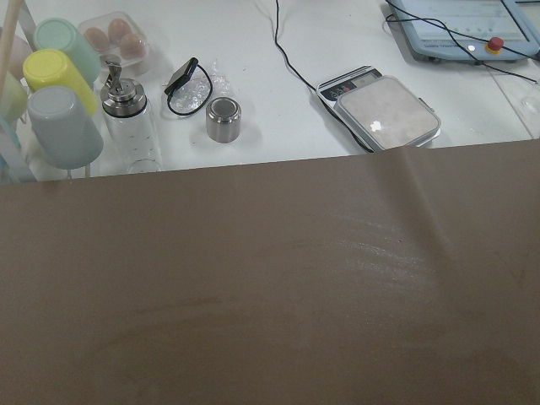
(1) Distance of the spot at pixel (414,259) from the lens, in m?
Solution: 0.470
(2) Camera-to-spot at pixel (504,123) range, in m?
Solution: 0.761
(3) The spot at pixel (70,158) and the spot at pixel (504,44): which one is nearer to the camera?
Solution: spot at pixel (70,158)
(4) Estimate the true distance between the spot at pixel (414,259) and the spot at pixel (70,158). Measure in m.
Solution: 0.440
(5) Depth to the spot at pixel (78,139), please. Measure in m.
Solution: 0.478
(6) what is distance of the spot at pixel (99,296) to the camera
Measure in m.
Solution: 0.406
(7) Between the spot at pixel (99,296) and the spot at pixel (504,44), how far is it, in m?
Solution: 0.917
(8) What depth does the camera see the spot at pixel (116,30) at, in m?
Solution: 0.680
